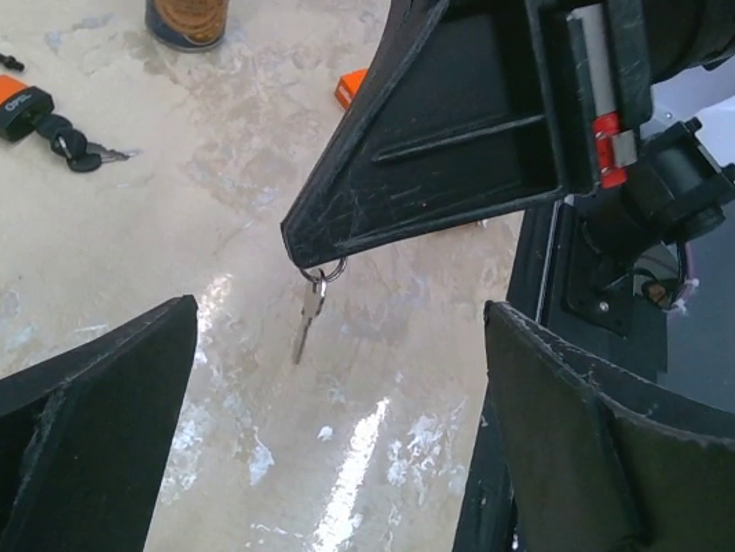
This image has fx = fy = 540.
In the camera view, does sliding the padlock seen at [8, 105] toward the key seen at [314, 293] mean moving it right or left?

right

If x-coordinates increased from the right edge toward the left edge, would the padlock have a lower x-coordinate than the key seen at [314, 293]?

no

